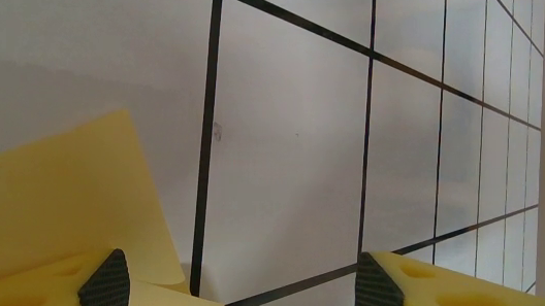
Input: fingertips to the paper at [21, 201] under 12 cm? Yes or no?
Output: yes
